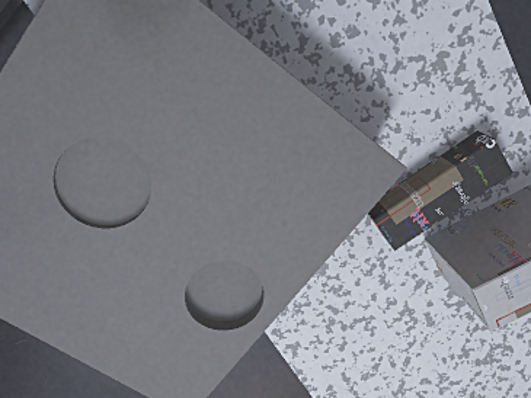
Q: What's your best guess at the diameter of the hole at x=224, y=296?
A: 0.043 metres
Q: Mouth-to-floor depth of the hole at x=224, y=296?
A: 0.009 metres
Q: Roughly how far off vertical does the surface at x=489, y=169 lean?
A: 90 deg
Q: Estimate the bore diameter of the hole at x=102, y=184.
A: 0.047 metres
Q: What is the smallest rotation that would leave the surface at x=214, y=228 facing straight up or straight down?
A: 0 deg
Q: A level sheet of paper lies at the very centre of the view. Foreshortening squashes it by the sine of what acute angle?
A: 70 deg
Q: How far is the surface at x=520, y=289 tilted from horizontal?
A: 0 deg
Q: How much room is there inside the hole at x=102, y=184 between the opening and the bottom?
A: 0.004 metres
